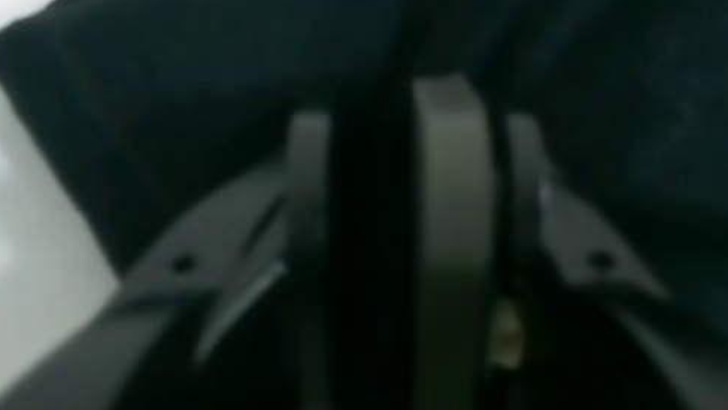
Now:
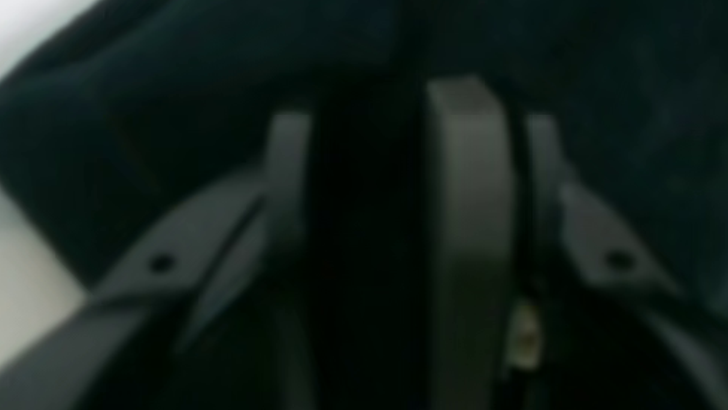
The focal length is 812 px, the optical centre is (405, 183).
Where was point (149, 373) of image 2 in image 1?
on the gripper
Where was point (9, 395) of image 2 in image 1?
on the gripper
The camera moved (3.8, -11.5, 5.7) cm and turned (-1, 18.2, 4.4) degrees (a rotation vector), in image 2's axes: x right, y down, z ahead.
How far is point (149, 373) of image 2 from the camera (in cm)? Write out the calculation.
In image 1: it moves with the camera, so can't triangulate
Estimated depth ≈ 7.4 cm
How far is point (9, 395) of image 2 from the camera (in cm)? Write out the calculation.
In image 1: it moves with the camera, so can't triangulate
Estimated depth ≈ 6.6 cm
